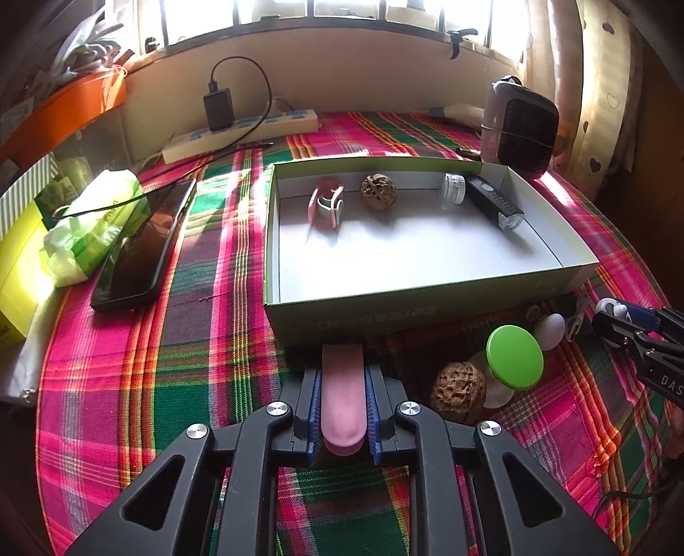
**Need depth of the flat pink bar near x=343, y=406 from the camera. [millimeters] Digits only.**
92

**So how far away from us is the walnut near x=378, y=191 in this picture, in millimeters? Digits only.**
188

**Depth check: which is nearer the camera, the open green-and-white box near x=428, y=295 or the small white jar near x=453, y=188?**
open green-and-white box

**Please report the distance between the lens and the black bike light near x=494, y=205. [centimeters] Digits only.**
19.0

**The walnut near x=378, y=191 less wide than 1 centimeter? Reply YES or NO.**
NO

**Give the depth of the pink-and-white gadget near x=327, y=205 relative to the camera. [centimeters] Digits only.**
19.2

